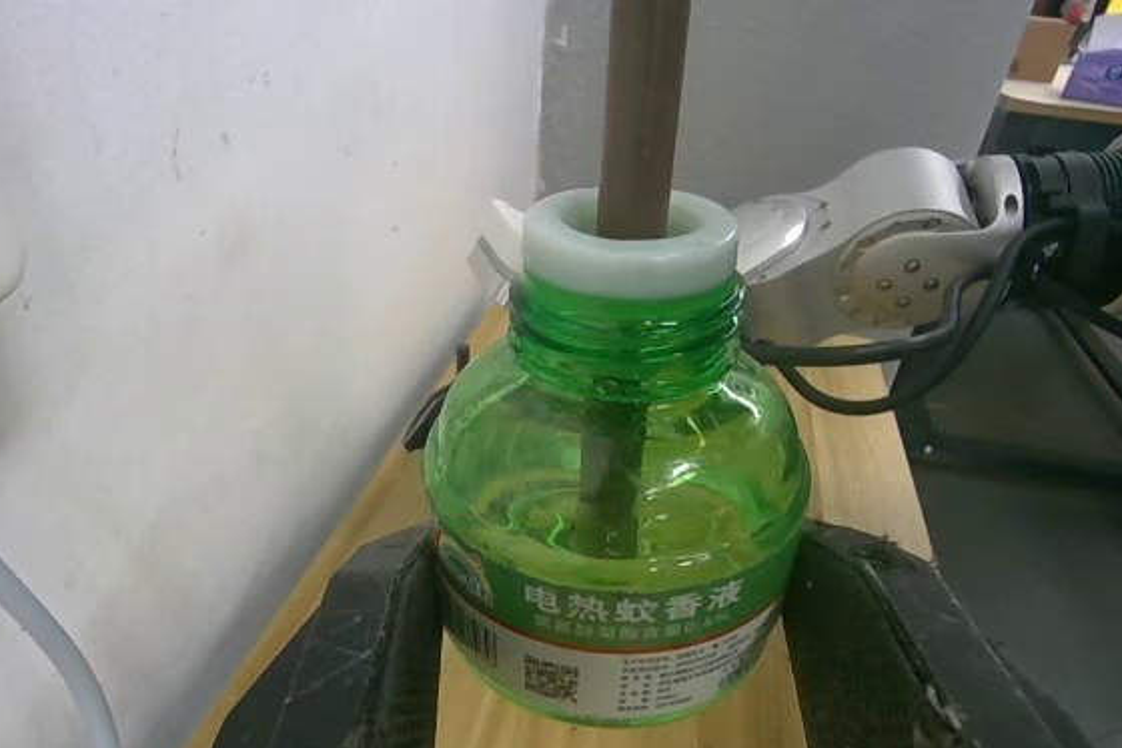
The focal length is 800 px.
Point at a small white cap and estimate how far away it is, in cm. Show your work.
Position in the image: (686, 261)
Edge pixels: (523, 240), (735, 249)
Size in pixels = √((735 - 523)² + (249 - 240)²) = 212 px
Physical size ≈ 1.9 cm
Depth = focal length · physical size / size in pixels = 800 · 1.9 / 212 = 7.2 cm
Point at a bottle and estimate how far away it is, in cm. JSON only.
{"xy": [600, 620], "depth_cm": 7.8}
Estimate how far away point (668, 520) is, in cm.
7.6
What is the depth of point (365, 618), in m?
0.073
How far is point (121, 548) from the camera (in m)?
0.239
